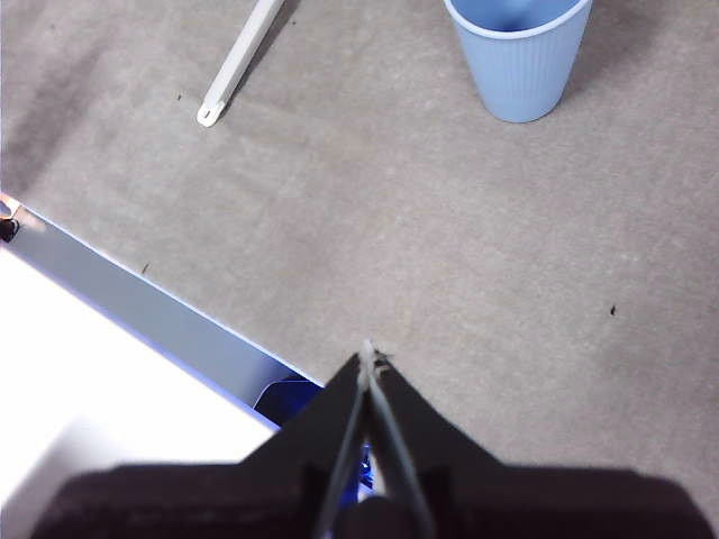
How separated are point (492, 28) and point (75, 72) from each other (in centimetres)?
41.4

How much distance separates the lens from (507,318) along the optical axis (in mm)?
332

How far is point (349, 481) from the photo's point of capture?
0.101 m

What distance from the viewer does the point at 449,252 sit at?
0.355 metres

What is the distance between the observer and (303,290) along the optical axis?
14.90 inches

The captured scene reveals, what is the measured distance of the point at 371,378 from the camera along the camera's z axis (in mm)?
113

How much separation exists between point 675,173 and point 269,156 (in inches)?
11.64

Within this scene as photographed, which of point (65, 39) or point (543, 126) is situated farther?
point (65, 39)

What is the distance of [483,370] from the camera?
0.328 metres

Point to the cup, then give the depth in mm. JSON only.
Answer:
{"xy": [520, 51], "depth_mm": 285}

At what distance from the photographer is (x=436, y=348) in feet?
1.116

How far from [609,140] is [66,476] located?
0.478 meters

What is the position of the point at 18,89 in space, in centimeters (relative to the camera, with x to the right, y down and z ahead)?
(-36.7, -18.8, 53.2)

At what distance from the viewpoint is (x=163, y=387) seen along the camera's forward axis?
15.39 inches

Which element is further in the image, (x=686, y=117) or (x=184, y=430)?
(x=184, y=430)

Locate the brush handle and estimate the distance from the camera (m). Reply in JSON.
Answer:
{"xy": [237, 65], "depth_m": 0.445}

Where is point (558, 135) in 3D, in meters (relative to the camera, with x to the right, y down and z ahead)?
(0.133, -0.093, 0.354)

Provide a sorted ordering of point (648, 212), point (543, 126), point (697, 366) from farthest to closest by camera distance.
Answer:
point (543, 126)
point (648, 212)
point (697, 366)
